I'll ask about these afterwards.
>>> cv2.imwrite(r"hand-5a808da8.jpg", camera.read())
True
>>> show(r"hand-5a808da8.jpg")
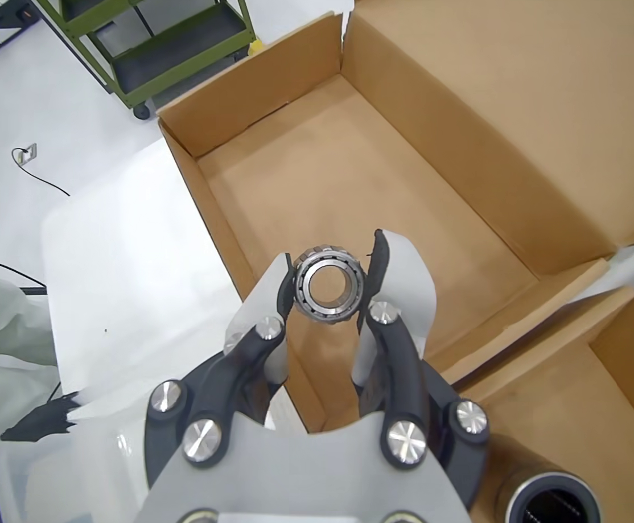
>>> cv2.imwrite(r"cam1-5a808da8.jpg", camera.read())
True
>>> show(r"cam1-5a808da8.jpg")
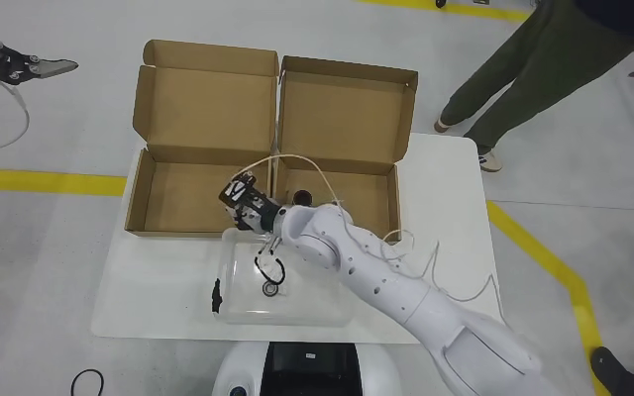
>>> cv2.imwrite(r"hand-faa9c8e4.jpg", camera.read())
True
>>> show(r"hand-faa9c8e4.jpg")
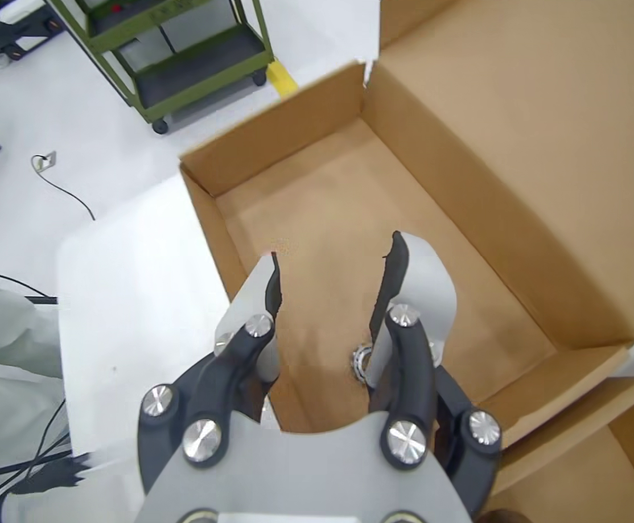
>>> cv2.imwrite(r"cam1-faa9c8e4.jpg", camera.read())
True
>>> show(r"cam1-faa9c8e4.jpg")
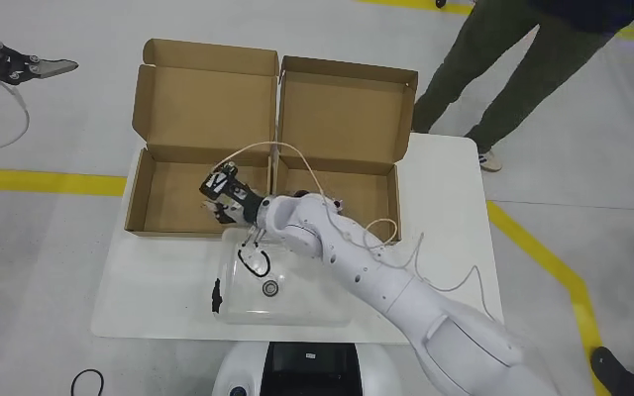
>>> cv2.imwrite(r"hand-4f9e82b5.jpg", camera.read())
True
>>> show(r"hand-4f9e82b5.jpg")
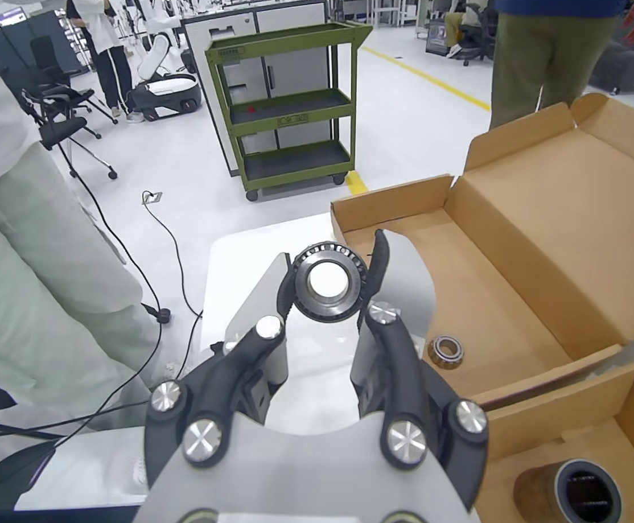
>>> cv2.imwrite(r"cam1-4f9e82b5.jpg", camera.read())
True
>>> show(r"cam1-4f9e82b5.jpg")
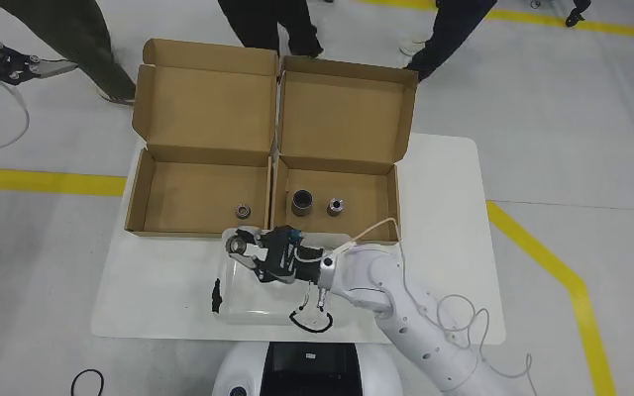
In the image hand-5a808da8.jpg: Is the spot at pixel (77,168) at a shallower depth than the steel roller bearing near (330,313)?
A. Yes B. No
B
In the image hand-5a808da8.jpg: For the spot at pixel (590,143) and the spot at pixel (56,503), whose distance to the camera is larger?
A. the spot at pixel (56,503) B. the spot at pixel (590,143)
A
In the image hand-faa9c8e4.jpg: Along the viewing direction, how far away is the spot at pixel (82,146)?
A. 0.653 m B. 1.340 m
B
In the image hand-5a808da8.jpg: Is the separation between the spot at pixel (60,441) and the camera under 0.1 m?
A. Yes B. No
B
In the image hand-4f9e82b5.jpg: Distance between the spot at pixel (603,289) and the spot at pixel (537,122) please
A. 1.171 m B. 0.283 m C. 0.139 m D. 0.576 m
B
